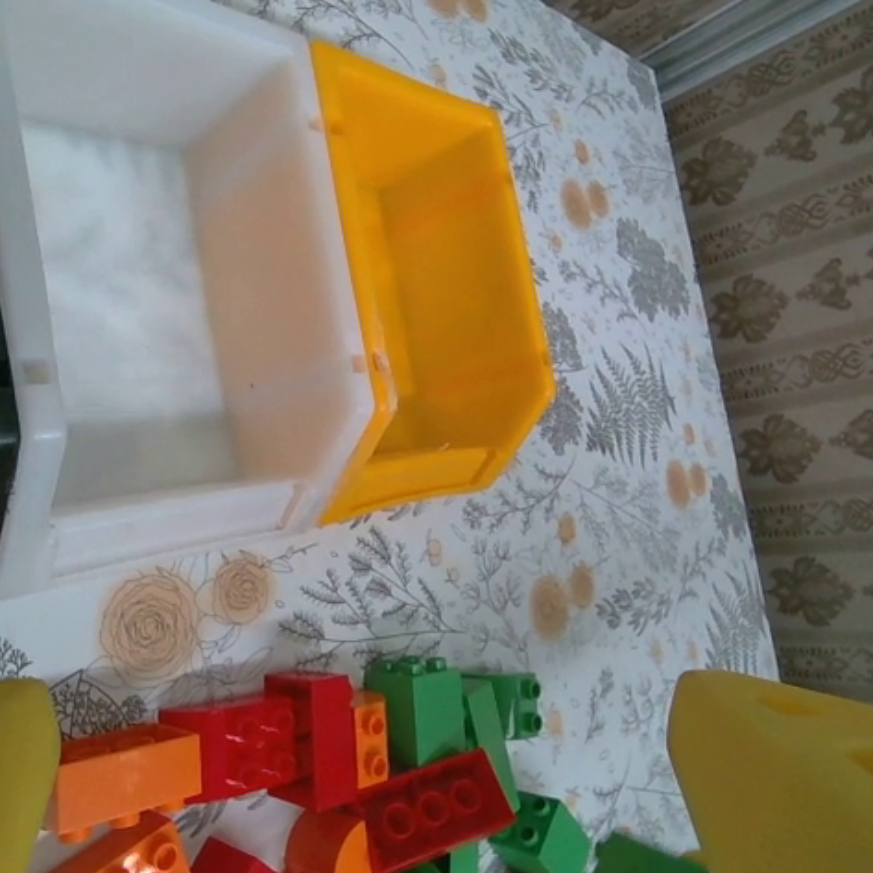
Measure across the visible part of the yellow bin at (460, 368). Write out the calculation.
Actual size ≈ 18.0 cm
Edges: (431, 87), (439, 493)
Size in pixels = √((439 - 431)² + (493 - 87)²) = 406 px
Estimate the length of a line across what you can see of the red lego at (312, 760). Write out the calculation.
Actual size ≈ 5.0 cm
Edges: (308, 673), (315, 809)
Size in pixels = √((315 - 308)² + (809 - 673)²) = 136 px
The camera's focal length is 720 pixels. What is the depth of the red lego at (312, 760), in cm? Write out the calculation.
Depth = focal length · actual size / size in pixels = 720 · 5.0 / 136 = 26.5 cm
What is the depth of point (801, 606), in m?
0.690
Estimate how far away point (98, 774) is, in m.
0.217
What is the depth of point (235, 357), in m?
0.298
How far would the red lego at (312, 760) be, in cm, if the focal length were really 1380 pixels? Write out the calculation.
Depth = focal length · actual size / size in pixels = 1380 · 5.0 / 136 = 50.7 cm
